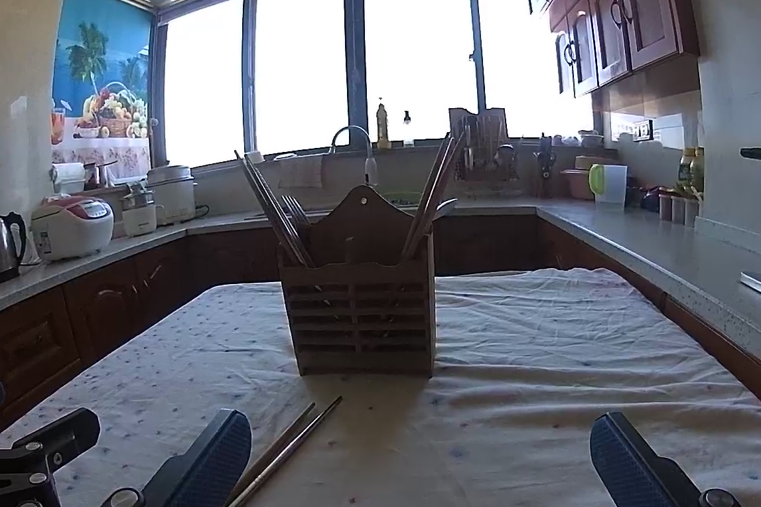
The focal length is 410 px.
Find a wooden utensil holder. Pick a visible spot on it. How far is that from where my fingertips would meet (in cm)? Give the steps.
Where the fingertips would meet: at (421, 407), depth ≈ 12.9 cm
Wooden utensil holder: at (367, 316), depth ≈ 38.8 cm
Forward = object depth − fingertip depth = 38.8 − 12.9 = 25.9 cm
Right of the fingertips ≈ -4.9 cm
Down from the fingertips ≈ -1.6 cm
Distance = √(forward² + right² + down²) = √(25.9² + (-4.9)² + (-1.6)²) = 26.4 cm
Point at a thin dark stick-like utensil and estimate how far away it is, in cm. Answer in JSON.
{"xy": [282, 457], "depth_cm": 27.6}
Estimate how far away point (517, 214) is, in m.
1.417
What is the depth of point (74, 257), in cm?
103.0
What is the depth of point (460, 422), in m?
0.319
